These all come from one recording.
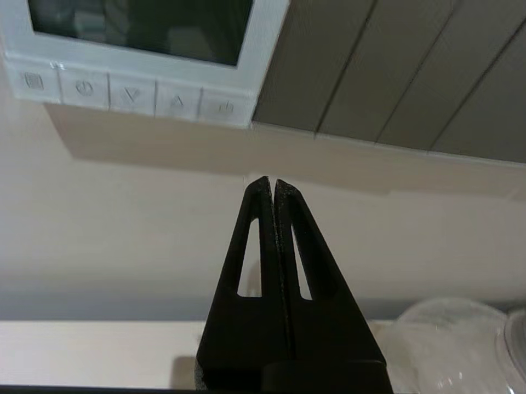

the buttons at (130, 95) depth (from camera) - 5 in
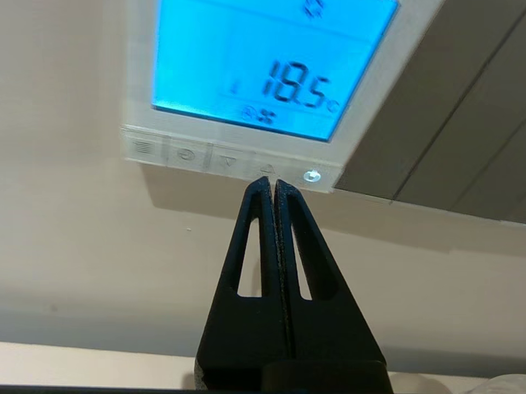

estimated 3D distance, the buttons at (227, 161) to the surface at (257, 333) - 3 in
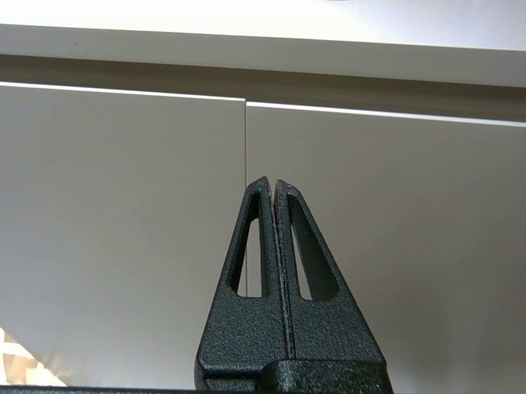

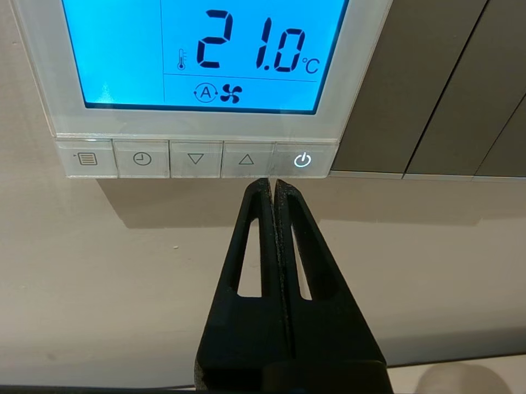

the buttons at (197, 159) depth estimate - 4 in
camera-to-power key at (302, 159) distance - 5 in
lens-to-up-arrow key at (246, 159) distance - 4 in
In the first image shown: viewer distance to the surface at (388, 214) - 9 in
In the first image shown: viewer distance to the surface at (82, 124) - 6 in
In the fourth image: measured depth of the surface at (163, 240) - 6 in
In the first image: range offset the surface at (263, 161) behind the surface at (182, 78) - 2 in
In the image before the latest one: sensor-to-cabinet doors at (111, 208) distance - 15 in
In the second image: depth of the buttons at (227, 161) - 5 in
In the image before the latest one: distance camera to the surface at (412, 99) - 11 in
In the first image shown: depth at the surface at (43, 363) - 8 in
